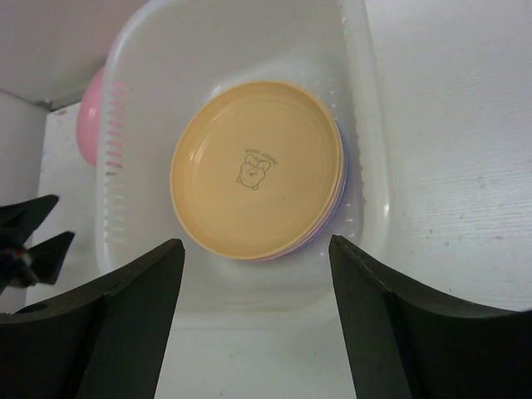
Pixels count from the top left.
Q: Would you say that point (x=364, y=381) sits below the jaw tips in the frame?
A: Yes.
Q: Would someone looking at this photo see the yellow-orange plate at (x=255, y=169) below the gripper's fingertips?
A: No.
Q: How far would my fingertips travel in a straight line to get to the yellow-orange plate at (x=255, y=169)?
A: The Euclidean distance from the gripper fingertips to the yellow-orange plate is 231 mm.
